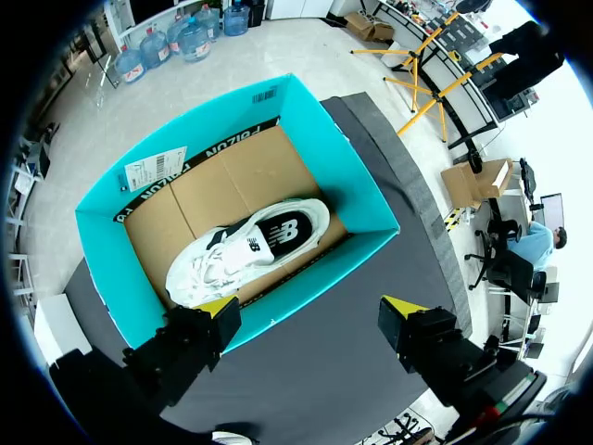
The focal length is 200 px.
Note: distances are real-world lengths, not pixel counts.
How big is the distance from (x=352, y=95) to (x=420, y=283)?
0.54 m

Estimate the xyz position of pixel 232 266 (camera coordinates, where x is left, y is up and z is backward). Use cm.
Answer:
(10.3, -5.0, -23.8)

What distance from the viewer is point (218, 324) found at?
0.244ft

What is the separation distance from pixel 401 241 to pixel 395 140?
10.69 inches

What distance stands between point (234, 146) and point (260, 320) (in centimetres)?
31.2

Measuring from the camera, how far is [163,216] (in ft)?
0.96

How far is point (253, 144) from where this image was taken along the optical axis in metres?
0.35

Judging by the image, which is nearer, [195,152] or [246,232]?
[246,232]

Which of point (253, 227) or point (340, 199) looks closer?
point (253, 227)

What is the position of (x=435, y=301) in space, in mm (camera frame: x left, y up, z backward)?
(-359, -212, -449)

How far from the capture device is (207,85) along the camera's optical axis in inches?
41.60

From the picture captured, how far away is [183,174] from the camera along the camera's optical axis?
30.8cm

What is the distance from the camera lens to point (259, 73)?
1.17 m

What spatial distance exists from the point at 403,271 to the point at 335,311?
0.630 feet

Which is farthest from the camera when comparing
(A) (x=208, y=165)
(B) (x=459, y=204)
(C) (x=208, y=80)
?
(B) (x=459, y=204)

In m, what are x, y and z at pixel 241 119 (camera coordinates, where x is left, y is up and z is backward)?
(0.114, 0.179, -0.270)

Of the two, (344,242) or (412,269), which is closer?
(344,242)

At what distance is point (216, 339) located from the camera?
72mm

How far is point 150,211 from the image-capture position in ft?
0.93

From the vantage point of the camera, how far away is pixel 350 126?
1.378ft

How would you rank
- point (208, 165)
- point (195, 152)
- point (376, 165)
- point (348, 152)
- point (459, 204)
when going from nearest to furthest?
point (348, 152)
point (195, 152)
point (208, 165)
point (376, 165)
point (459, 204)

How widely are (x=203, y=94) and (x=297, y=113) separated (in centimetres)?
137.9

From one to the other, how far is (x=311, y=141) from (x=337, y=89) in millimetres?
1475
